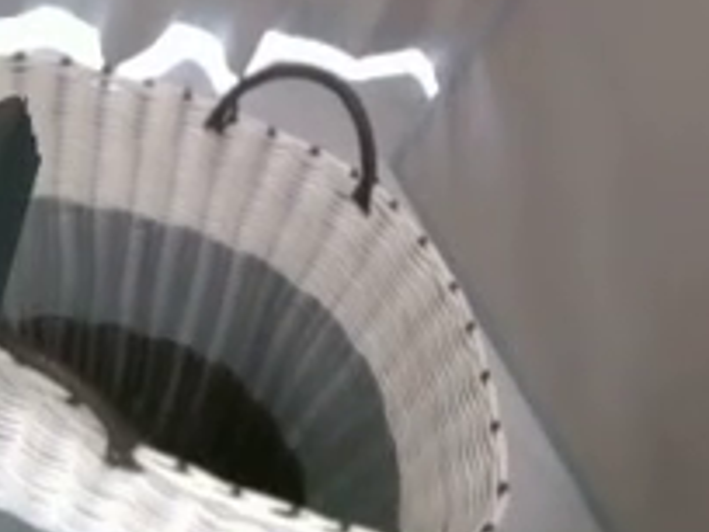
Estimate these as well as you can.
the surface at x=585, y=318 depth (m) = 1.42
the surface at x=554, y=304 camera range (m) = 1.47
distance to the surface at x=519, y=220 minus distance to the surface at x=307, y=464 (m) = 0.49
nearer to lens (the surface at x=530, y=328 / the surface at x=178, y=279) = surface at x=178, y=279
the surface at x=669, y=363 depth value (m) = 1.31
